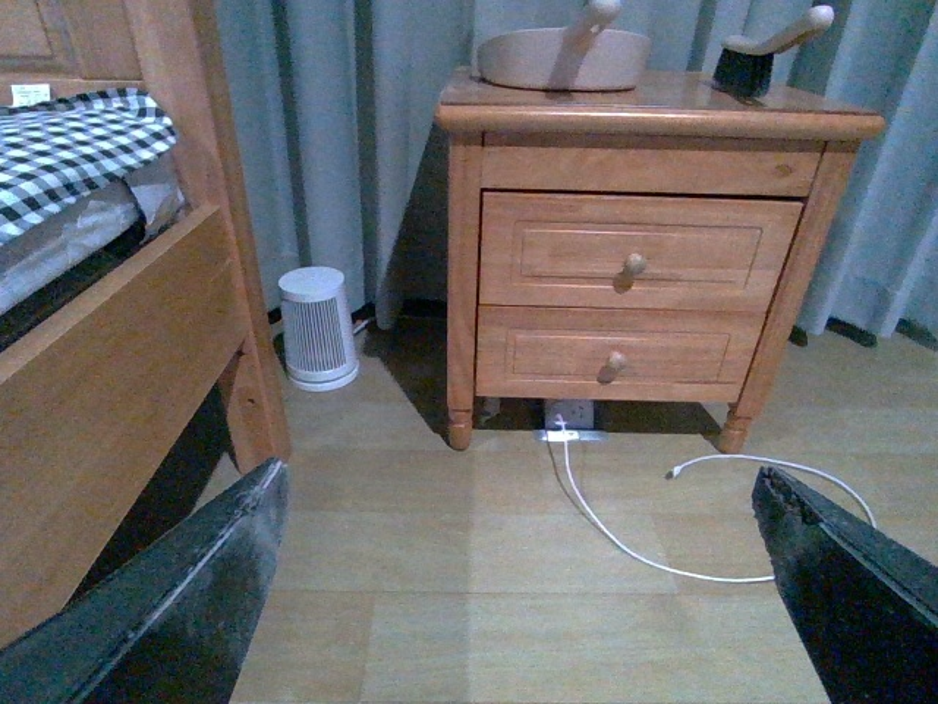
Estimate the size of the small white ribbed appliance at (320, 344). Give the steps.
Physical size ≈ 21.6 cm
Edges: (310, 267), (326, 390)
Apparent size = √((326 − 310)² + (390 − 267)²) = 124 px
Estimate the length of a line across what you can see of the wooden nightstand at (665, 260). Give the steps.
Physical size ≈ 44.9 cm
Edges: (449, 258), (815, 262)
Apparent size = √((815 − 449)² + (262 − 258)²) = 366 px
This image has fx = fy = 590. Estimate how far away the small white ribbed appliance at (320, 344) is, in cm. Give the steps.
Distance = focal length × physical size ÷ apparent size = 590 × 21.6 ÷ 124 = 102.8 cm
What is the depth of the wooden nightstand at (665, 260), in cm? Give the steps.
Distance = focal length × physical size ÷ apparent size = 590 × 44.9 ÷ 366 = 72.4 cm
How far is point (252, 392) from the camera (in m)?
0.734
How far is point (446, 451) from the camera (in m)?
0.908
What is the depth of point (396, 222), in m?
1.039
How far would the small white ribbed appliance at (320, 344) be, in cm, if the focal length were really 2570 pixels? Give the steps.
Distance = focal length × physical size ÷ apparent size = 2570 × 21.6 ÷ 124 = 447.7 cm
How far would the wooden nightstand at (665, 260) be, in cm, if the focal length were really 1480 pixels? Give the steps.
Distance = focal length × physical size ÷ apparent size = 1480 × 44.9 ÷ 366 = 181.6 cm
